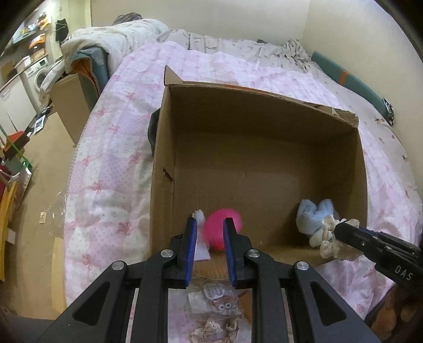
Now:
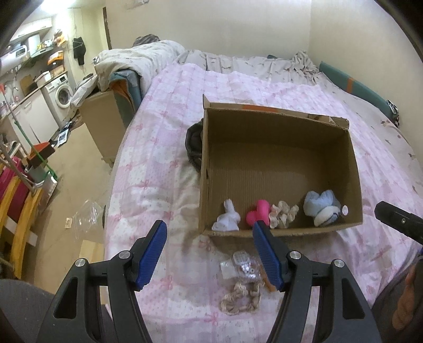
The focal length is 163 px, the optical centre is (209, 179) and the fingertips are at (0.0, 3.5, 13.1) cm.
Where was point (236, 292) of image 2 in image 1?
[208, 330]
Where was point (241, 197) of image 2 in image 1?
[216, 207]
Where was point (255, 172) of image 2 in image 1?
[234, 173]
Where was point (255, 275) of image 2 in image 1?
[232, 309]
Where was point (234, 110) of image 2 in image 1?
[206, 88]
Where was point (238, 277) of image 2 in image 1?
[211, 313]
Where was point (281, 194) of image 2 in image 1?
[267, 203]
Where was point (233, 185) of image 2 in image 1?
[205, 191]
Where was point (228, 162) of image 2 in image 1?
[199, 159]
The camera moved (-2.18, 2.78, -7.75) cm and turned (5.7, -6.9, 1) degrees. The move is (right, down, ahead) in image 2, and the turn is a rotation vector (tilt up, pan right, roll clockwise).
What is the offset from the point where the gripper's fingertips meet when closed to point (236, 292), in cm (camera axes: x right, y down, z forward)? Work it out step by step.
Match in image 1: (208, 330)
Lens distortion: too large to triangulate
Estimated depth: about 18.8 cm
Right of the camera: about 3.8 cm
Down from the camera: about 16.0 cm
Offset = (right, down, depth) - fingertips = (3.8, 16.0, 18.8) - (0.0, 3.5, 13.1) = (3.8, 12.5, 5.7) cm
Between the fingers? no
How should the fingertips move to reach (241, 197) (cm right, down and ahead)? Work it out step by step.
Match in image 1: (216, 207)
Lens distortion: small
Corrected for the turn = (216, 207) rotated by (-5.7, 6.9, -1) degrees = (237, 224)
Parallax in y = 224 - 197 = 27 px
Pixels from centre = 224 - 179 = 45 px
Depth = (focal length * move down - pixels from centre * move ahead) / parallax = (163 * 2.78 - 45 * (-7.75)) / 27 = (453.14 - (-348.75)) / 27 = 801.89 / 27 = 29.7 cm
Right of the camera = (x - centre x) * depth / focal length = (241 - 209) * 29.7 / 163 = 5.8 cm
Down from the camera = (y - centre y) * depth / focal length = (197 - 179) * 29.7 / 163 = 3.3 cm
Offset = (right, down, depth) - fingertips = (5.8, 3.3, 29.7) - (0.0, 3.5, 13.1) = (5.8, -0.2, 16.6) cm
Between the fingers? no
